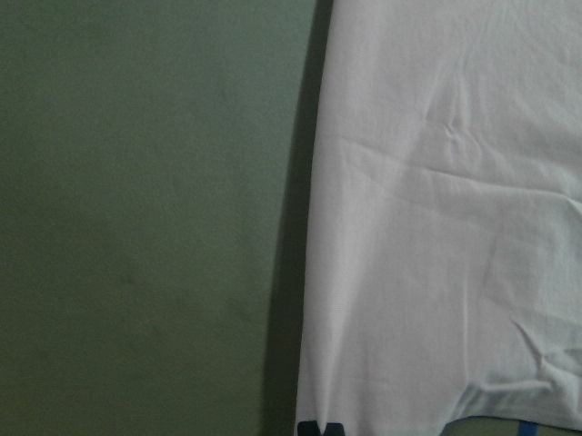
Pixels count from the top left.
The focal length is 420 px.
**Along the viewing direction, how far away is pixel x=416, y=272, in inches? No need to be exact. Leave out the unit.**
7

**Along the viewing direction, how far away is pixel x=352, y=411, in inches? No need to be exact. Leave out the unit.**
7

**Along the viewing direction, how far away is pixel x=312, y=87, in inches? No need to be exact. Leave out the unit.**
7

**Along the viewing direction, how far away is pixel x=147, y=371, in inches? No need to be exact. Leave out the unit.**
6

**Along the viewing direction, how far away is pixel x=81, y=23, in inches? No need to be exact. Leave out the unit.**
6

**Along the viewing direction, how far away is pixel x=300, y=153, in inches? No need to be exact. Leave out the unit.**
7

